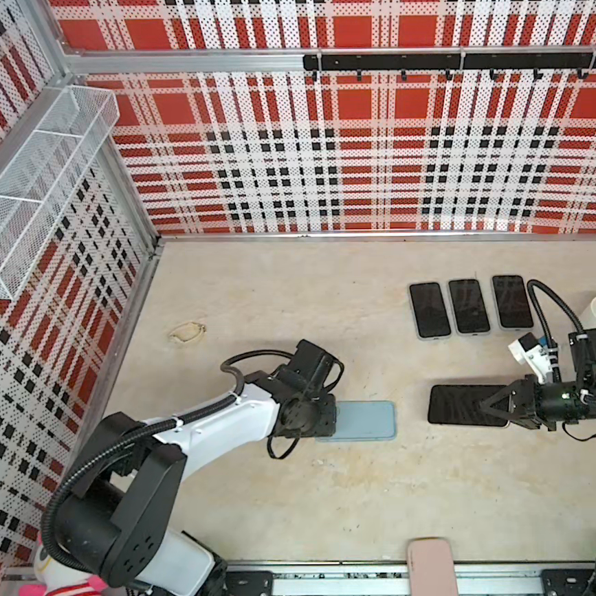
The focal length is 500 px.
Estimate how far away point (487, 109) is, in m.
1.02
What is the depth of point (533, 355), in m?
0.81
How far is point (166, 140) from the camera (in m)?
1.06
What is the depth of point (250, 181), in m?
1.16
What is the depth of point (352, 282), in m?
1.15
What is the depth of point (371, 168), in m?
1.15
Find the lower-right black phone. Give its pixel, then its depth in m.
(468, 300), 1.176 m
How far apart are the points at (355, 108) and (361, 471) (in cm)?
69.4
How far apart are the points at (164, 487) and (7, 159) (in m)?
0.60
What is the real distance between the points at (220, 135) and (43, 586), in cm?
83.1
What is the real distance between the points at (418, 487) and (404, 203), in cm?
66.4
